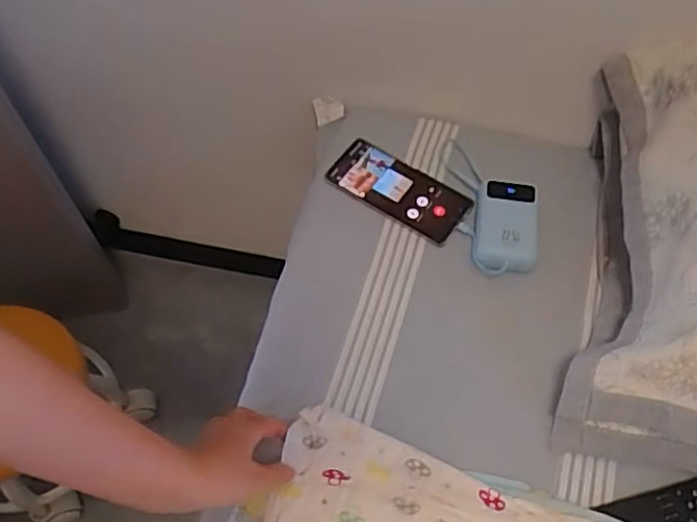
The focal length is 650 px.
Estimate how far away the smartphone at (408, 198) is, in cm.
77.6
